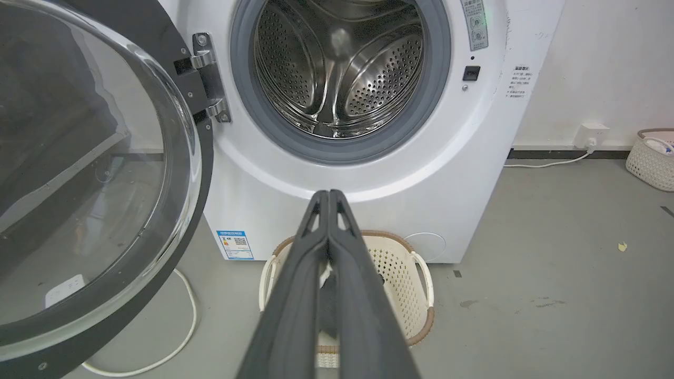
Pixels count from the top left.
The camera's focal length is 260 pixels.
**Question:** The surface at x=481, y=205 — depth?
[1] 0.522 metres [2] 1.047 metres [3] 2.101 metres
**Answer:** 1

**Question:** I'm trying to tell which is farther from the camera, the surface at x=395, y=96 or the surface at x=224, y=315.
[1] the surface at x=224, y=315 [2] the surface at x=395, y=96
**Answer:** 1

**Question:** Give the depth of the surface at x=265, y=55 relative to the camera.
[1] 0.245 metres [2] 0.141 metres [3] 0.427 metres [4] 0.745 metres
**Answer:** 3

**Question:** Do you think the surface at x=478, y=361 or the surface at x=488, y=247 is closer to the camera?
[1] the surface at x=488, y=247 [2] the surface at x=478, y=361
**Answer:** 2

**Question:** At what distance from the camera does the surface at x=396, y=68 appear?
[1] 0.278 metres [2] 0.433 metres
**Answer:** 2

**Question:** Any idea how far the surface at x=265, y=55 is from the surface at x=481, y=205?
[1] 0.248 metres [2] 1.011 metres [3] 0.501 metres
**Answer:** 3

